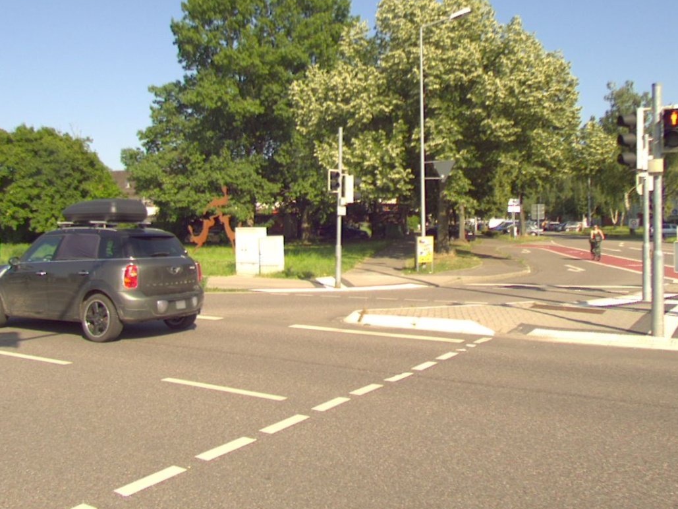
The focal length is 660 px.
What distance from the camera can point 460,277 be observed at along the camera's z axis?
68.9 feet

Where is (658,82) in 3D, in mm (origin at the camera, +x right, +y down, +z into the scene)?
(4391, -2309, 9379)

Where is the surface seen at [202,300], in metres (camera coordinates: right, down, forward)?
(-1.76, 0.57, 8.34)

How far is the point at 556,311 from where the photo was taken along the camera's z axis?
12.1 metres

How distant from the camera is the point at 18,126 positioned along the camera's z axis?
55.4m

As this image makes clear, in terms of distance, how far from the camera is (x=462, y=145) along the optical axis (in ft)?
88.9

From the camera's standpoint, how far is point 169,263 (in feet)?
27.2

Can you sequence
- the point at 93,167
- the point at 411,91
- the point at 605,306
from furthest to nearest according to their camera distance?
1. the point at 93,167
2. the point at 411,91
3. the point at 605,306

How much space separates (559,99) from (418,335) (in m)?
20.8

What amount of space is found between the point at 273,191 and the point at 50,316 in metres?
37.1

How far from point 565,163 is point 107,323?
2319 cm

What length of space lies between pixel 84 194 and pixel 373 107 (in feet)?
121

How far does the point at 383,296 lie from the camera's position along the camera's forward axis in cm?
1611

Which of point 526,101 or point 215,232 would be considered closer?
point 215,232

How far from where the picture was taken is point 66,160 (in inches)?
2050

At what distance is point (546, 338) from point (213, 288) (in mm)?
4724

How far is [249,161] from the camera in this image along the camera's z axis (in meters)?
46.6

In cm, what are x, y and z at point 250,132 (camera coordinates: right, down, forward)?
(-658, -874, 4791)

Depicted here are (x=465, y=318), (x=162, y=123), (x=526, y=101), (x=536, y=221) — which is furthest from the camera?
(x=536, y=221)

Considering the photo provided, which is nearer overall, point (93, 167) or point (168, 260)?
point (168, 260)

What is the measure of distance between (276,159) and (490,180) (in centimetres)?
1561

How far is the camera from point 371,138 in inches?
1081
